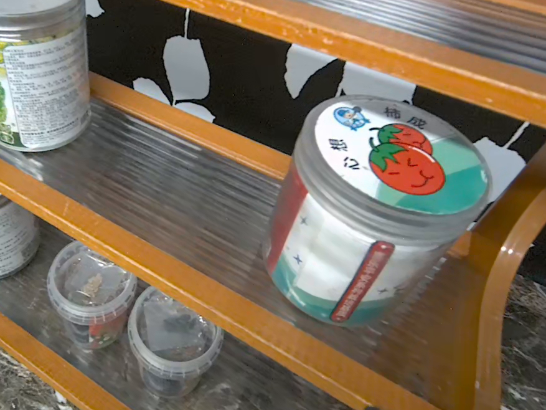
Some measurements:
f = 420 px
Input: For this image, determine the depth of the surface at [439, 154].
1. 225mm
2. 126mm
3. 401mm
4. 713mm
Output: 1
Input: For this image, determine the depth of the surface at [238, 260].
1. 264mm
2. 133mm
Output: 1
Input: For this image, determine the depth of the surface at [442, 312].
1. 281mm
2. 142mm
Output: 1
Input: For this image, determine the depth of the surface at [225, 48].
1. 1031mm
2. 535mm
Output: 2
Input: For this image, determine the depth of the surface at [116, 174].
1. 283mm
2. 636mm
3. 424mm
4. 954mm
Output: 1
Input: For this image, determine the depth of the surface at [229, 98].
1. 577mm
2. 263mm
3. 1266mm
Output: 1
